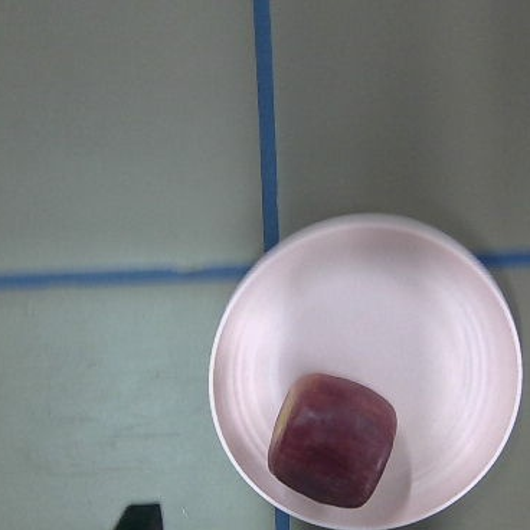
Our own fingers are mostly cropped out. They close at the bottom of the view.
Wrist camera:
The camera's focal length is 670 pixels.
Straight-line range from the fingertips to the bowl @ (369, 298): 11.3 inches.
